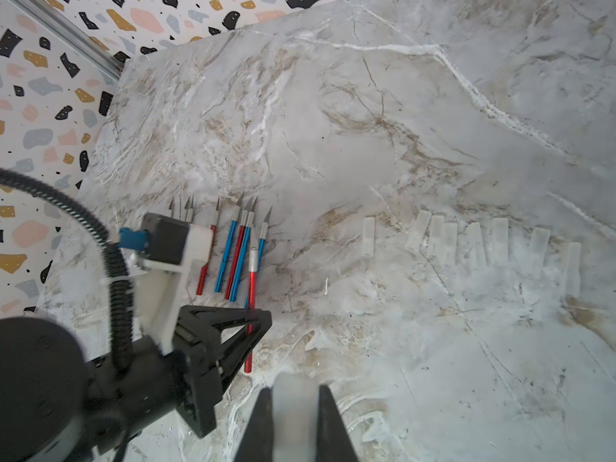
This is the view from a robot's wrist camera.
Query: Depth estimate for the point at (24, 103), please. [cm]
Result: 59.4
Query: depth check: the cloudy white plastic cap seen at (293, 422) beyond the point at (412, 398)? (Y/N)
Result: N
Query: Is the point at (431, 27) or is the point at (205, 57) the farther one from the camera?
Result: point at (205, 57)
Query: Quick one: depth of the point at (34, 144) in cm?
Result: 61.4
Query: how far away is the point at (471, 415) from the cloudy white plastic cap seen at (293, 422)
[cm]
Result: 24.9
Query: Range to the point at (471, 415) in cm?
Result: 25.5
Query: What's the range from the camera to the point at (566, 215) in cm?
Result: 26.6
